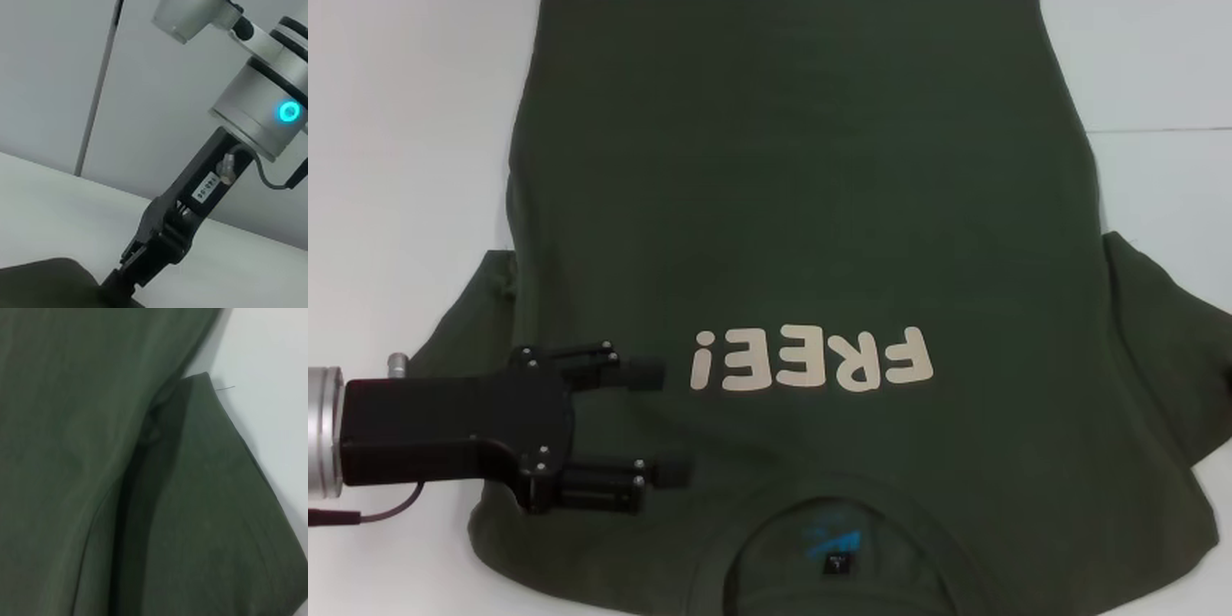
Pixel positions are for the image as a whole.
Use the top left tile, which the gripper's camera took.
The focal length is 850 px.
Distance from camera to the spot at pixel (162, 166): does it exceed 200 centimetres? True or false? false
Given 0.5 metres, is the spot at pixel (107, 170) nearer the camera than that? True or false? false
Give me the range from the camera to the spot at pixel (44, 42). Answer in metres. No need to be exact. 0.84 metres
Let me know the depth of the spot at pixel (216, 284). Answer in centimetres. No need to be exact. 70 centimetres
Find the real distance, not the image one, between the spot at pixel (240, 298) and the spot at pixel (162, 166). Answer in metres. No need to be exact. 0.20 metres
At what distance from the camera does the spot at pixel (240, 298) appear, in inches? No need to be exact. 27 inches
